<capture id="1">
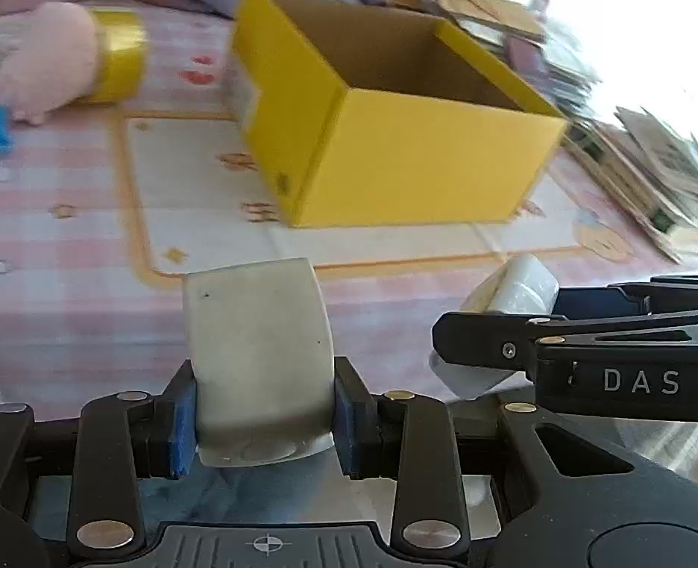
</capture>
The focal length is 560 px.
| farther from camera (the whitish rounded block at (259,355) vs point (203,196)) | Point (203,196) |
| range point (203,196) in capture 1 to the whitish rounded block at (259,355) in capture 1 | 29 cm |
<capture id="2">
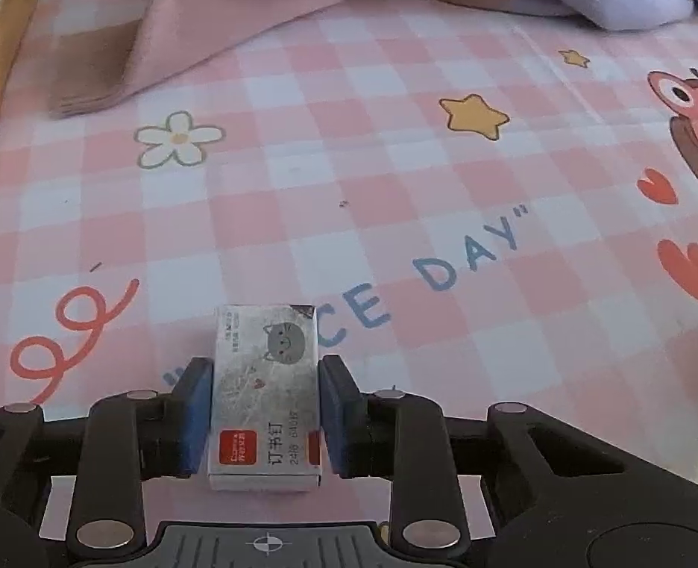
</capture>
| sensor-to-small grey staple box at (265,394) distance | 14 cm |
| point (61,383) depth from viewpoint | 16 cm |
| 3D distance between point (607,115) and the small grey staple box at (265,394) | 25 cm |
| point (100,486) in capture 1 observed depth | 7 cm |
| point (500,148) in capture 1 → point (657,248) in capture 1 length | 35 cm |
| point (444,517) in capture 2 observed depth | 7 cm |
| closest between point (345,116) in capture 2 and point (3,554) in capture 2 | Point (3,554) in capture 2 |
